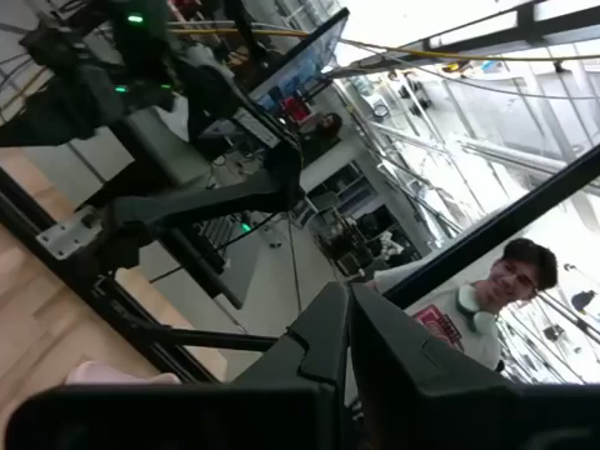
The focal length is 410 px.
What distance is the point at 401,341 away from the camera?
7.1 cm

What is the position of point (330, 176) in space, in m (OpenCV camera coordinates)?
(0.392, -0.610, 5.161)

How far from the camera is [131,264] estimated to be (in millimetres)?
657

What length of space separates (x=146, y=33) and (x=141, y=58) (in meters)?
0.028

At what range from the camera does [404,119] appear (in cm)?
501.5

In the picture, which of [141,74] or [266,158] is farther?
[266,158]

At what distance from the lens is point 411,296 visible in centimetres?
67.8

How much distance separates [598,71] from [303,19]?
308.7 centimetres

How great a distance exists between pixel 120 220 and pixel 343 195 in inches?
182.69

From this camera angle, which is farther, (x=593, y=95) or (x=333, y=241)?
(x=333, y=241)

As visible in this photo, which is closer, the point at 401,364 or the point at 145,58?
the point at 401,364

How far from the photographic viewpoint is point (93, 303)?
66.1 centimetres

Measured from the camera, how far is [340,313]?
84mm

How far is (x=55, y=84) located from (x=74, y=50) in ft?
0.157

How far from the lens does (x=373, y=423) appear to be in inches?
3.16

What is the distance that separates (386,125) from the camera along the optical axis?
16.540 feet

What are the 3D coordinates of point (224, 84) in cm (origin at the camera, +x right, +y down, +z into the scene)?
(-9.5, -17.7, 51.4)
